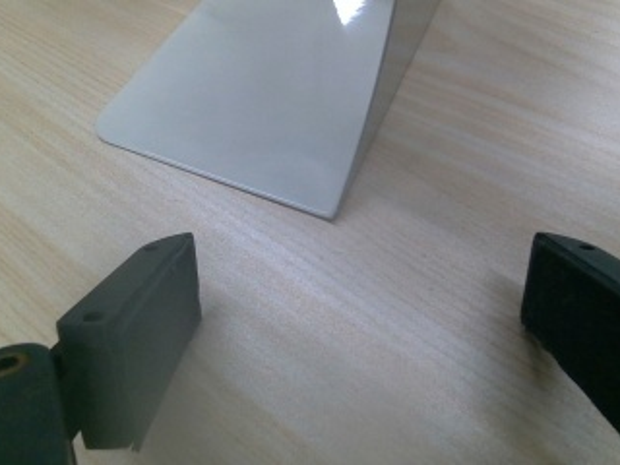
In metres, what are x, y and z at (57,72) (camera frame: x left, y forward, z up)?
(0.089, 0.150, 0.056)

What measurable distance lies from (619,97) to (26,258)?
187 millimetres

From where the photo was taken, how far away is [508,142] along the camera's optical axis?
0.128 metres

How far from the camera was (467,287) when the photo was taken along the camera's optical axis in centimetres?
10.6

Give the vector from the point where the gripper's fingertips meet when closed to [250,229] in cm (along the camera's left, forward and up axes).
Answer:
(2.8, 0.5, 0.7)

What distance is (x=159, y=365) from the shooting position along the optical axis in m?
0.069

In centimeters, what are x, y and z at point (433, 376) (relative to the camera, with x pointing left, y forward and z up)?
(-2.8, 9.6, -3.3)

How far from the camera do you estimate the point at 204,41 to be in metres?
0.154

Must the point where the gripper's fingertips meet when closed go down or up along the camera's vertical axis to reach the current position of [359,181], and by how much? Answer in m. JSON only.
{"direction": "up", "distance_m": 0.021}

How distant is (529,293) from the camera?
87mm

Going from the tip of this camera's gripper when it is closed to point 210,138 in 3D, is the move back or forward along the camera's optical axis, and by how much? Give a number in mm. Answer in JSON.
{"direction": "forward", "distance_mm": 20}

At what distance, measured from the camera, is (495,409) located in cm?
9.2

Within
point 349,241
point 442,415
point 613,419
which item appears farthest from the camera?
point 349,241

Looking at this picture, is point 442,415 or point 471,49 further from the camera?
point 471,49

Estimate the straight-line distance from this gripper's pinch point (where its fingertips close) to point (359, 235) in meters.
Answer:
0.006

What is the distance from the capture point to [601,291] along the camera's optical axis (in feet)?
0.227

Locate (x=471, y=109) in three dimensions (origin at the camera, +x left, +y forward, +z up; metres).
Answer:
(-0.053, 0.135, 0.040)

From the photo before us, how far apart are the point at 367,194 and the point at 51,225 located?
0.089 metres

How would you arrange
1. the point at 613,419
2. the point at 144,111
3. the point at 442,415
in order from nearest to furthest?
the point at 613,419 < the point at 442,415 < the point at 144,111

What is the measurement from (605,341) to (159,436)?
0.295ft

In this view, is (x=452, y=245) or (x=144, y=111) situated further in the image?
(x=144, y=111)

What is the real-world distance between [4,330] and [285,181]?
8.1 centimetres

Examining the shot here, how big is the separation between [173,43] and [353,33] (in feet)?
0.216

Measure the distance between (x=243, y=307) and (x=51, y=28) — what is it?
138mm

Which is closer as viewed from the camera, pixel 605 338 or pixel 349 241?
pixel 605 338

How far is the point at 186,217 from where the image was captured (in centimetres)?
11.9

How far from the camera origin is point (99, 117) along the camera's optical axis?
0.139 metres
